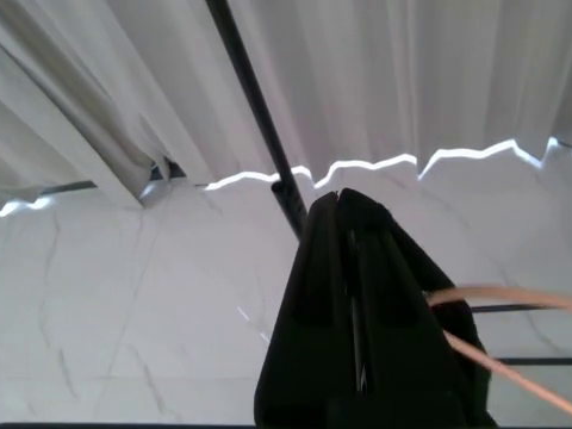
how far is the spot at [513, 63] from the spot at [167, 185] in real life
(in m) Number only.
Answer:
1.41
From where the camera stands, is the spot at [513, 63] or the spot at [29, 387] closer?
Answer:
spot at [513, 63]
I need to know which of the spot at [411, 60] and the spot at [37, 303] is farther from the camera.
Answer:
spot at [37, 303]
